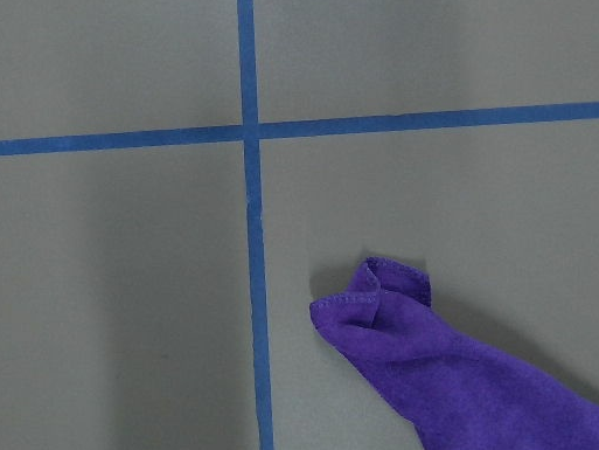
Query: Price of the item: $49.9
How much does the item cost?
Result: $49.9
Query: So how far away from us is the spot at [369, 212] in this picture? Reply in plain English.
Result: 33.5 cm or so.
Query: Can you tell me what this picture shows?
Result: A crumpled purple cloth lies on a plain grey surface marked with crossing blue lines.
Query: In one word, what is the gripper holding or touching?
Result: Nothing
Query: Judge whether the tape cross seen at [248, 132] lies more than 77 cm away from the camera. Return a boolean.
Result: False
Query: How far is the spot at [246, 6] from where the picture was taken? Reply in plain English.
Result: The camera is 33.2 cm from the spot at [246, 6].
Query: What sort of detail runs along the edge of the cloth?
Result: A stitched hem
